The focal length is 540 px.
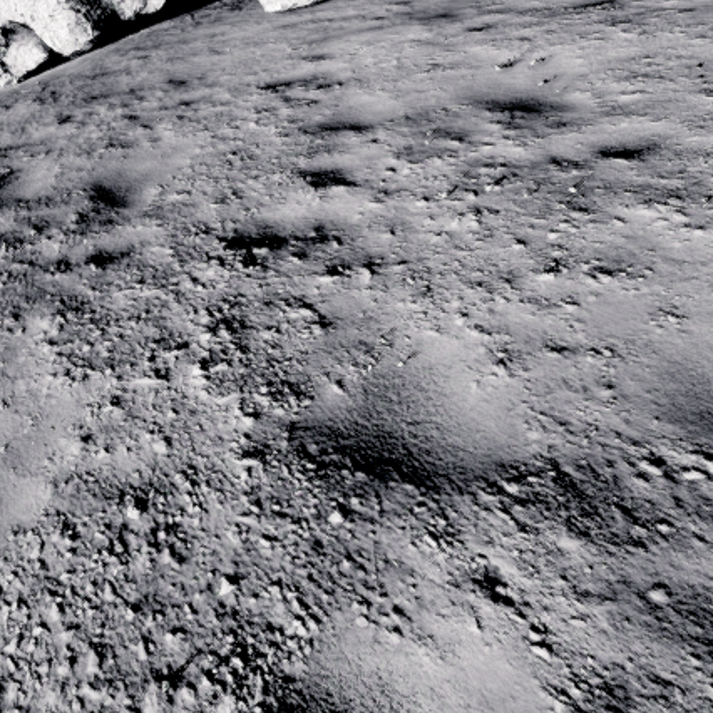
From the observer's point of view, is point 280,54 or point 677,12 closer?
point 677,12

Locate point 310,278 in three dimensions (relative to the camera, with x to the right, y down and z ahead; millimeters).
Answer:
(-322, -537, 3558)

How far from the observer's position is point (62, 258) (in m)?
4.40

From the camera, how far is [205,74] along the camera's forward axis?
832 cm

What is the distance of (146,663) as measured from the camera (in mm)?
2015

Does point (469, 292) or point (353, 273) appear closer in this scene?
point (469, 292)

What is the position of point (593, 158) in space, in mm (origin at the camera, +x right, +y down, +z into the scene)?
(1719, -1481, 4045)

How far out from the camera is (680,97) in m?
4.48

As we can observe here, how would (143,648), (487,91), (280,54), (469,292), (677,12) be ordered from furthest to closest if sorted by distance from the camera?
(280,54) > (677,12) > (487,91) > (469,292) > (143,648)

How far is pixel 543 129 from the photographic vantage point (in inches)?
178

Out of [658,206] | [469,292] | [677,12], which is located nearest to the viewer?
[469,292]

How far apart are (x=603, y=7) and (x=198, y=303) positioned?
21.0 feet

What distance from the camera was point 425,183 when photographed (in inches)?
166

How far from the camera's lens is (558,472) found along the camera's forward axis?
2336mm

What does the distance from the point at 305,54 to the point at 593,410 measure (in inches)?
296

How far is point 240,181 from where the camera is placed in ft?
16.1

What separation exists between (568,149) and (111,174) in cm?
469

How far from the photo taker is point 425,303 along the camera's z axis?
319cm

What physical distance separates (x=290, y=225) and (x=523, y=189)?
1.73 metres

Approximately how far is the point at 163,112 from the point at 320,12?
206 inches

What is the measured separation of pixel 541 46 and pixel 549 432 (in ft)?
17.6

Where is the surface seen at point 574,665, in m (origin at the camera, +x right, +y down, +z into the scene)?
(0.66, 0.94, 1.87)

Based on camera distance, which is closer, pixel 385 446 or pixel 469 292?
pixel 385 446
